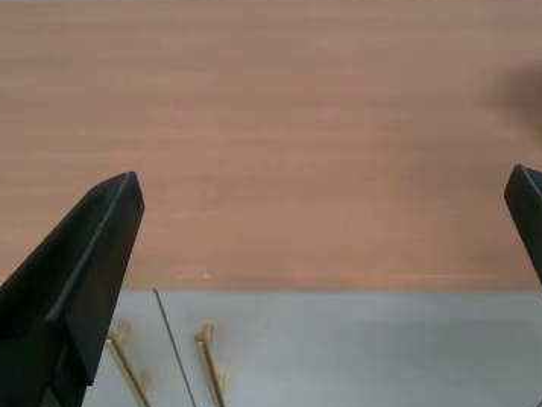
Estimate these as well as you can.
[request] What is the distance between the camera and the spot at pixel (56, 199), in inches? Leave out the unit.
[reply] 17.8
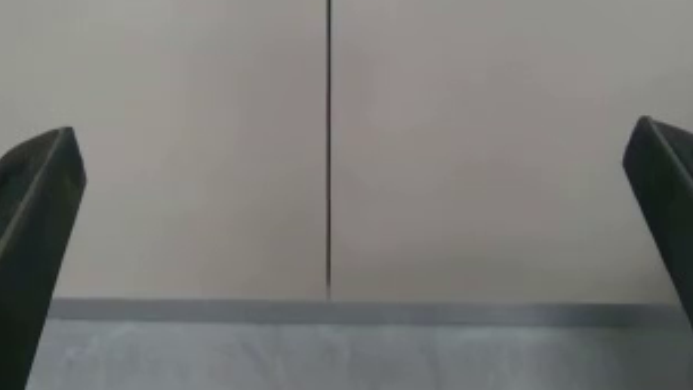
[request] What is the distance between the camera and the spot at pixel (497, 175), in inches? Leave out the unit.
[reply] 26.8
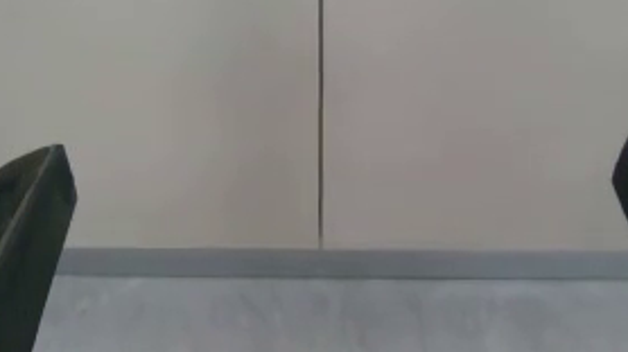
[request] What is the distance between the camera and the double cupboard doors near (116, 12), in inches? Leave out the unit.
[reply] 26.1
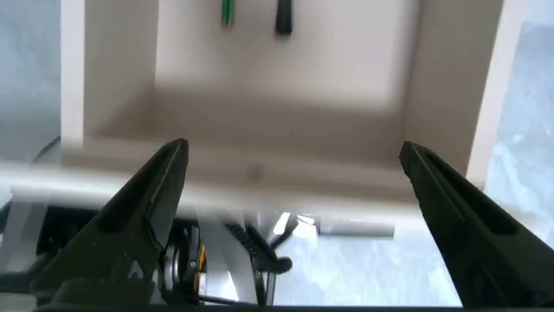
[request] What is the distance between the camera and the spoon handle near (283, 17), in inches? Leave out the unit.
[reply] 13.9
